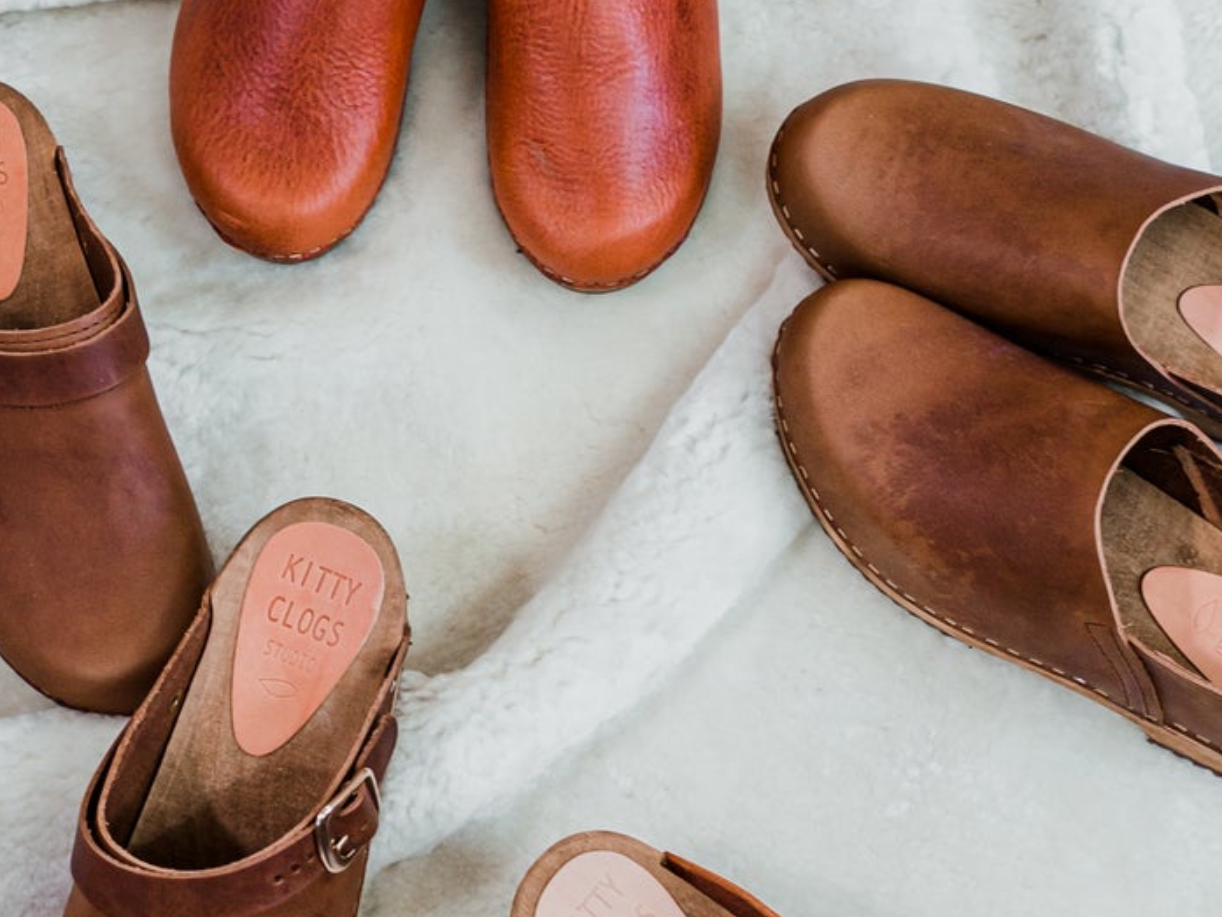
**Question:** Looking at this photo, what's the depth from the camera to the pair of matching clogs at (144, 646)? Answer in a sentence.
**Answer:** The range from the camera to the pair of matching clogs at (144, 646) is 91 centimeters.

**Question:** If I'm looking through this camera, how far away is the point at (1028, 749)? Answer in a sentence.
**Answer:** The distance from the camera to the point at (1028, 749) comes out to 94 centimeters.

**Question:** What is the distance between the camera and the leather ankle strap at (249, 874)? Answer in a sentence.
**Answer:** Relative to the camera, the leather ankle strap at (249, 874) sits at a depth of 83 centimeters.

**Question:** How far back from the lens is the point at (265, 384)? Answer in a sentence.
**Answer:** Relative to the camera, the point at (265, 384) sits at a depth of 97 centimeters.

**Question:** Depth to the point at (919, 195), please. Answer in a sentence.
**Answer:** The camera depth at the point at (919, 195) is 93 centimeters.

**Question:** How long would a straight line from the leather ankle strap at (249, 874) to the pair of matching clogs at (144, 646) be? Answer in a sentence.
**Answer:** Measured in 3D, the distance from the leather ankle strap at (249, 874) to the pair of matching clogs at (144, 646) is 11 centimeters.

